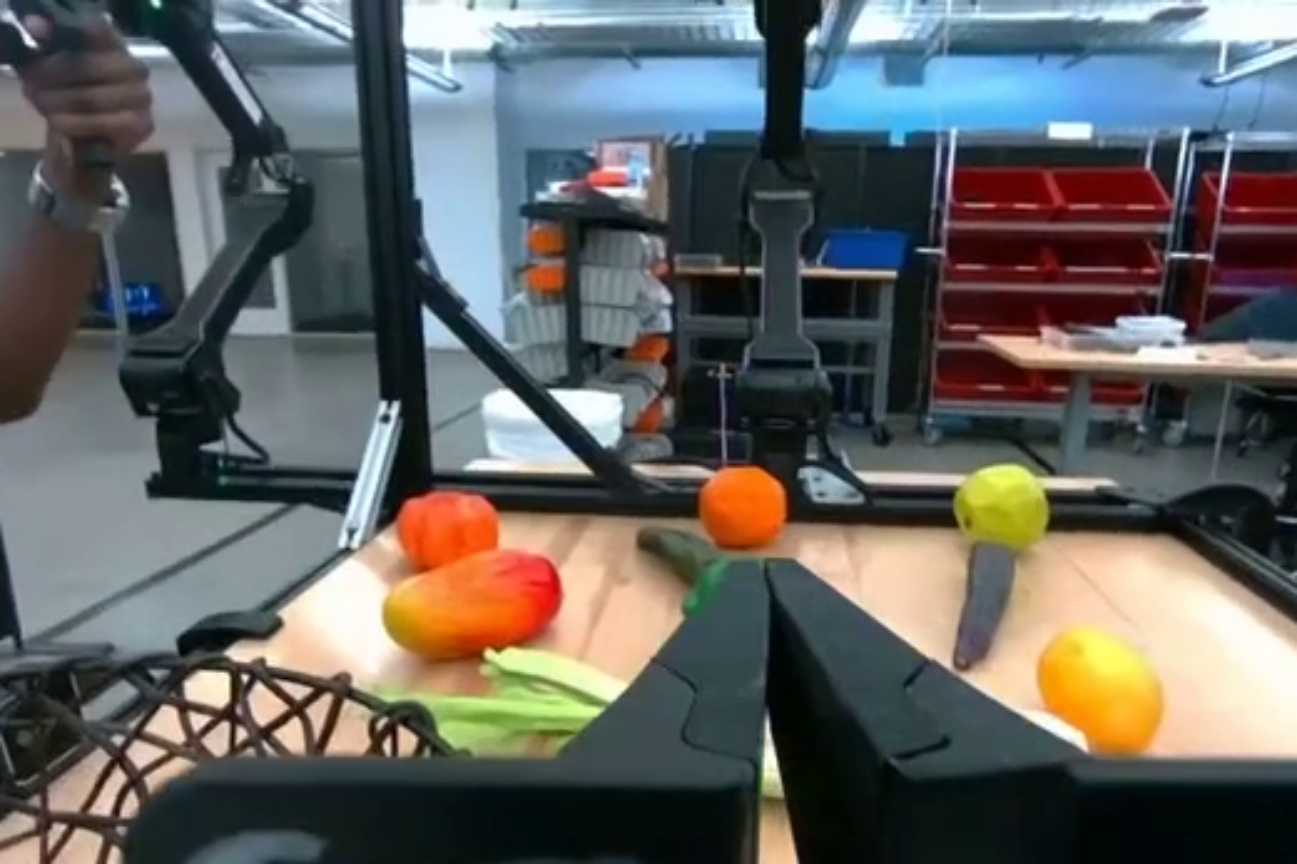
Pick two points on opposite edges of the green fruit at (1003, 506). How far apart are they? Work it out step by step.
Real size ≈ 7.3 cm
Opposite edges: (954, 506), (1049, 506)
Size in the image = 1049 - 954 = 95 px
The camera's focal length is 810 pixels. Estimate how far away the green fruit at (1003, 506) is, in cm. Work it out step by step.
Distance from the camera = focal length × real size / size in the image = 810 × 7.3 / 95 = 62.2 cm
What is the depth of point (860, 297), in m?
4.132
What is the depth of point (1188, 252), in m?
4.030
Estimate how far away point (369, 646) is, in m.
0.515
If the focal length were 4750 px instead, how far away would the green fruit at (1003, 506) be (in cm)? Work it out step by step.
Distance from the camera = focal length × real size / size in the image = 4750 × 7.3 / 95 = 365.0 cm
